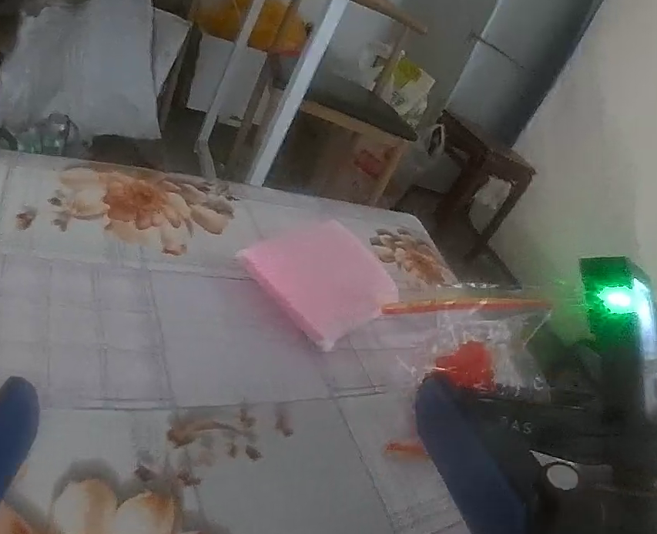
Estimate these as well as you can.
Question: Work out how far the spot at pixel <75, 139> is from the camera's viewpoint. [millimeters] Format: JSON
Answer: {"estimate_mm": 953}

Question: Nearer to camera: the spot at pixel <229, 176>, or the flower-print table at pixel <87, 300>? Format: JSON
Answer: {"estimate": "flower-print table at pixel <87, 300>"}

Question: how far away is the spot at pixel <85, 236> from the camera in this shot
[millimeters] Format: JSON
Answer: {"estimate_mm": 271}

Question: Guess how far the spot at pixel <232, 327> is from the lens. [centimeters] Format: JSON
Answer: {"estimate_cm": 27.8}

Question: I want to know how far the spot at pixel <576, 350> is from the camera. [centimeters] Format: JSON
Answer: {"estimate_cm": 133.3}

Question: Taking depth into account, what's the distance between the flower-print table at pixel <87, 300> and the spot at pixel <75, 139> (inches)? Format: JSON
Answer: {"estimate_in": 35.5}

